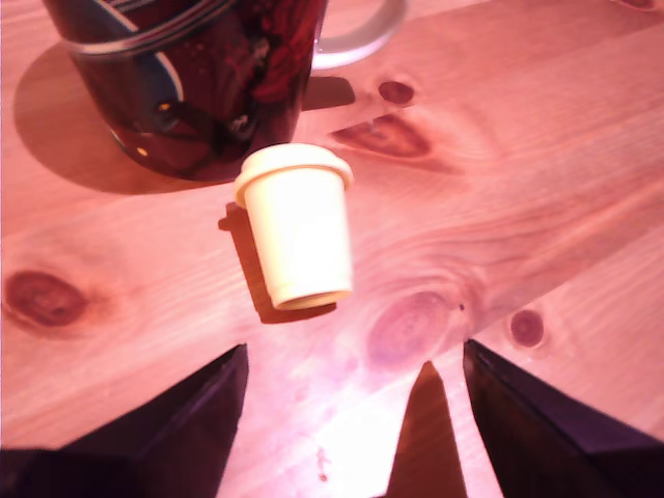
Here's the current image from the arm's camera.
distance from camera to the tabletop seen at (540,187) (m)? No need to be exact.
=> 0.19
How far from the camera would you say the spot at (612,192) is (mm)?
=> 193
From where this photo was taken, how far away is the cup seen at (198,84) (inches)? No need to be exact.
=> 5
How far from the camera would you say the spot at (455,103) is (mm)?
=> 202
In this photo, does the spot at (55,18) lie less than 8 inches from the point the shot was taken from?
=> yes
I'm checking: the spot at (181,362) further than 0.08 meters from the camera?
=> yes
